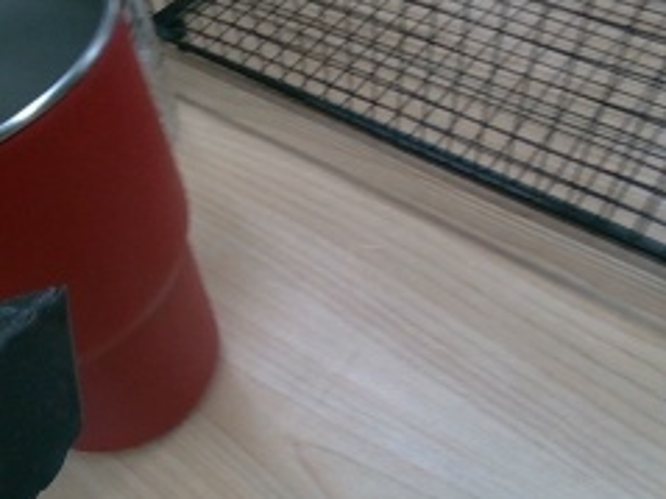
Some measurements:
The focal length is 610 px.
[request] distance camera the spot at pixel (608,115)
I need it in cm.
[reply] 27.5 cm
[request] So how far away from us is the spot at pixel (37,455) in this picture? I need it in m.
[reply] 0.075 m
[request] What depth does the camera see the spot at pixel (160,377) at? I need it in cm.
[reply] 17.4 cm
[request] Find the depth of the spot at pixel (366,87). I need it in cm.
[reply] 30.2 cm
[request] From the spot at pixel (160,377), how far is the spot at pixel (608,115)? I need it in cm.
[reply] 22.3 cm
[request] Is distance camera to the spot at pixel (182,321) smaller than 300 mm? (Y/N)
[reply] Y
